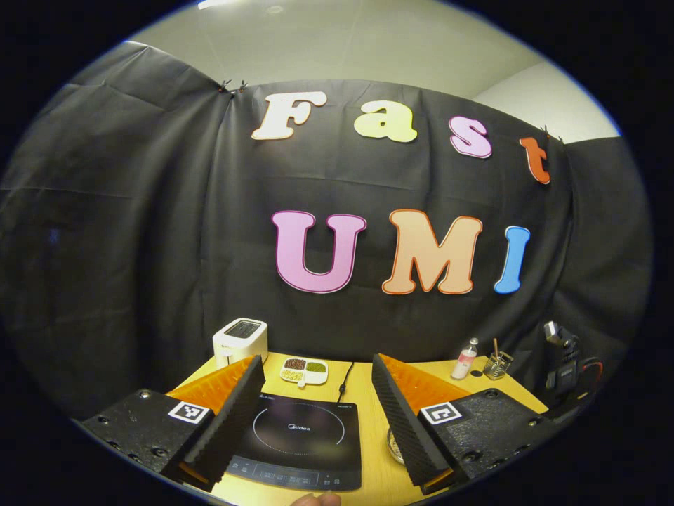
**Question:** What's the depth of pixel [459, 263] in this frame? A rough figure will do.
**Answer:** Roughly 28in.

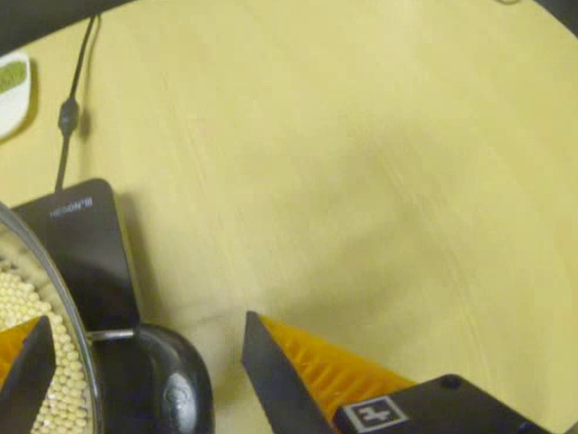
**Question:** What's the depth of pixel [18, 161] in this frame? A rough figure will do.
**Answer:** Roughly 12in.

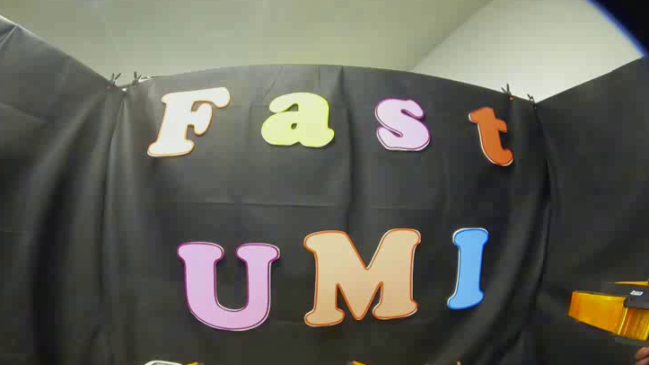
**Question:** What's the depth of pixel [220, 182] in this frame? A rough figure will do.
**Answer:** Roughly 33in.

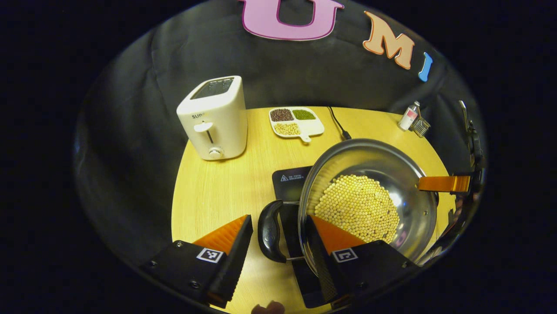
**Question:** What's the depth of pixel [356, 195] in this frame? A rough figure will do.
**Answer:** Roughly 8in.

